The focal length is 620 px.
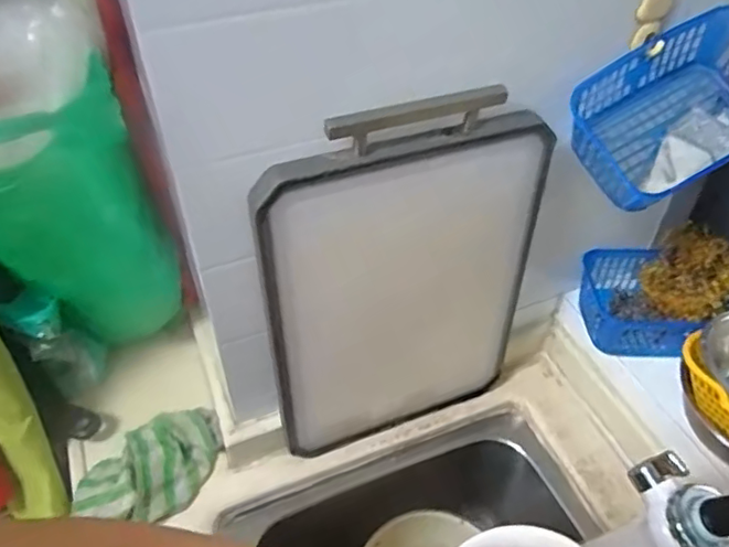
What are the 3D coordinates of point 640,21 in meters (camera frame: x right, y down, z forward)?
(0.229, -0.209, 0.512)

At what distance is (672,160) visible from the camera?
1.759ft

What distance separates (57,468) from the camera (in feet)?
2.21

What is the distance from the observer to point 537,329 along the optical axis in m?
0.78

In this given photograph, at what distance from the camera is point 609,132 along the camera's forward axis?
563 mm

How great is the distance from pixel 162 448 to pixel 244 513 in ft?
0.38

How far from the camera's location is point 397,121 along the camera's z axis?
0.46m

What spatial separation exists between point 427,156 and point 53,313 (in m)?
0.42

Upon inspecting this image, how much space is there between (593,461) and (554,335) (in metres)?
0.15

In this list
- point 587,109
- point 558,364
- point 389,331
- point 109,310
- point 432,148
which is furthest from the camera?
point 558,364

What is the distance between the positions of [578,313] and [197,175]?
0.50 metres

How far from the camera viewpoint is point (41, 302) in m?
0.63

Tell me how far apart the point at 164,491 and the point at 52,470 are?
5.24 inches

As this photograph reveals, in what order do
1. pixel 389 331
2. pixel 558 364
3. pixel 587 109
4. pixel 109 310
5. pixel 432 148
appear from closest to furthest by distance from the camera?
pixel 432 148, pixel 587 109, pixel 389 331, pixel 109 310, pixel 558 364

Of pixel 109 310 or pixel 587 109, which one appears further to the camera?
pixel 109 310

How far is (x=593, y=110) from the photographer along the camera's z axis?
553 millimetres

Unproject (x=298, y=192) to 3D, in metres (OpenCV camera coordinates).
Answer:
(-0.050, -0.061, 0.464)

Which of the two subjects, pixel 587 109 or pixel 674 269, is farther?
pixel 674 269

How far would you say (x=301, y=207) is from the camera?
1.562 feet

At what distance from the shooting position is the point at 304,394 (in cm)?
61.4

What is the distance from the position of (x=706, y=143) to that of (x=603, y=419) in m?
0.33

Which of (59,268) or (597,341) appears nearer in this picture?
(59,268)

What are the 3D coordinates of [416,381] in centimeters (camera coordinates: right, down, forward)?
(5.7, 11.8, 67.8)
